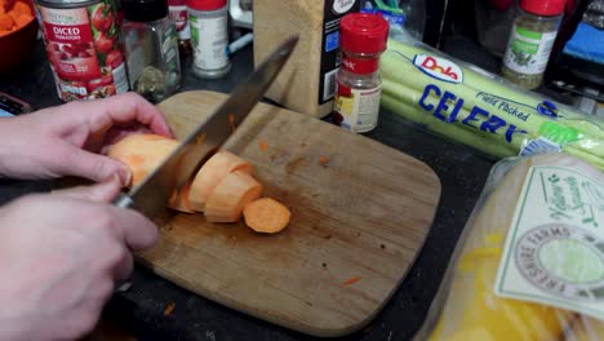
Can the hand, opened 91 mm, get around the orange vegetable at <147, 162>? Write 1 for yes and 0 for no.
=> 1
Estimate the camera's range to the seasoning container at <359, 71>. (in millimetres) Just the number.
=> 829
What is the direct line distance between the large kitchen knife at <204, 138> and the wooden cutting board at <322, 231> (millimetres)? Just the number.
=> 127
Give me the longest visible dimension of the seasoning container at <359, 71>. (in millimetres) Just the number.
=> 113
